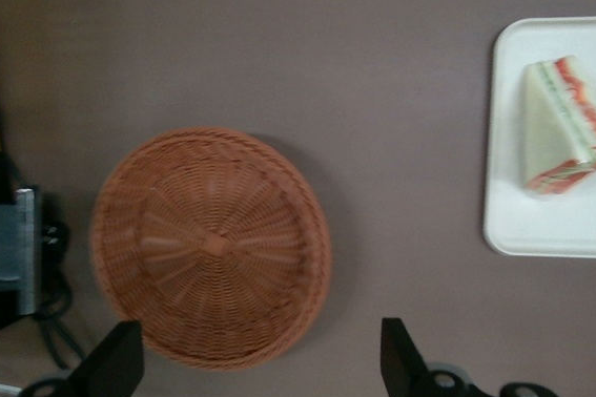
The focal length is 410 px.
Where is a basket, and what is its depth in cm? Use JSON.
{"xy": [211, 247], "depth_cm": 52.0}
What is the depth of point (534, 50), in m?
0.454
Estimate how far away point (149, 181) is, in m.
0.509
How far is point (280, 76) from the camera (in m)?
0.493
